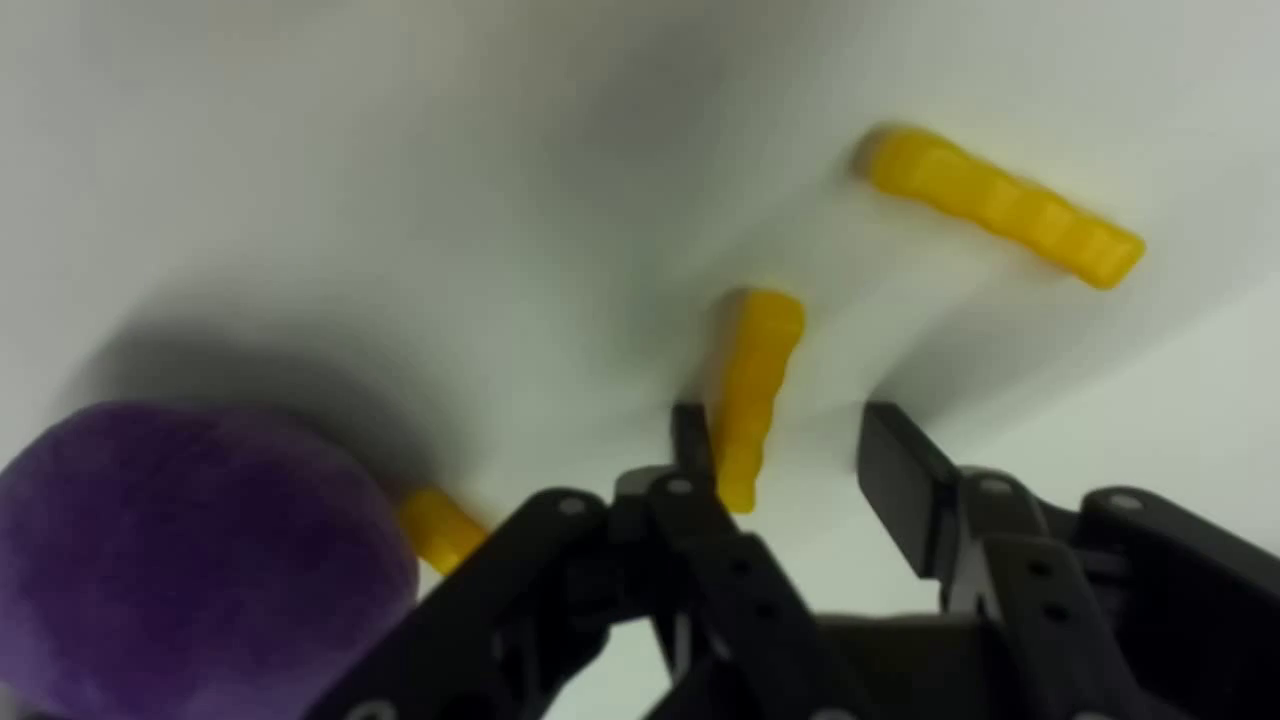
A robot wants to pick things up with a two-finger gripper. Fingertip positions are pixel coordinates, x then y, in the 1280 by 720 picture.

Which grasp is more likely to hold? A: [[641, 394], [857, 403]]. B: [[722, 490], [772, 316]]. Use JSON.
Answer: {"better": "A", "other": "slips"}

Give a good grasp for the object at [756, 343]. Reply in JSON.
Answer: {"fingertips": [[642, 399], [849, 419]]}

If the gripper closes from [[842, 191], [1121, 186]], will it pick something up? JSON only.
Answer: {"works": false, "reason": "slips"}

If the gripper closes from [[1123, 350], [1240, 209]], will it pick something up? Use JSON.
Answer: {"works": false, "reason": "misses"}

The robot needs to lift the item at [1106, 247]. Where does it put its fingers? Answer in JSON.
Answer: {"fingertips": [[955, 277], [1060, 121]]}

